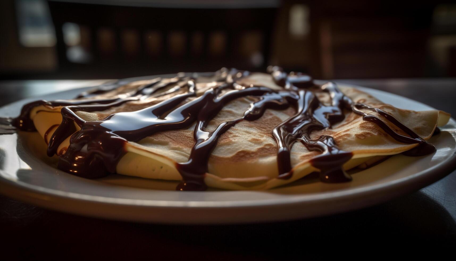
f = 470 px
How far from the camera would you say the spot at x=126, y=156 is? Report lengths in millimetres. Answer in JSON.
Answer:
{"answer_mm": 222}
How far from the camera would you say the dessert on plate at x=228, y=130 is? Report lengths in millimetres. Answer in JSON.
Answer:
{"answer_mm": 251}
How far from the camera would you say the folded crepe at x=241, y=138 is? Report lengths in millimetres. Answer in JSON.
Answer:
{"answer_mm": 242}
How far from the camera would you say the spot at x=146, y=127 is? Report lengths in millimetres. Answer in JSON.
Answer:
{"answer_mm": 241}
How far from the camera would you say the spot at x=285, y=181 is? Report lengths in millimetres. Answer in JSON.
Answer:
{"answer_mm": 203}
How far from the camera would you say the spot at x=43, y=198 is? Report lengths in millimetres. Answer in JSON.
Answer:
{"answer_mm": 181}
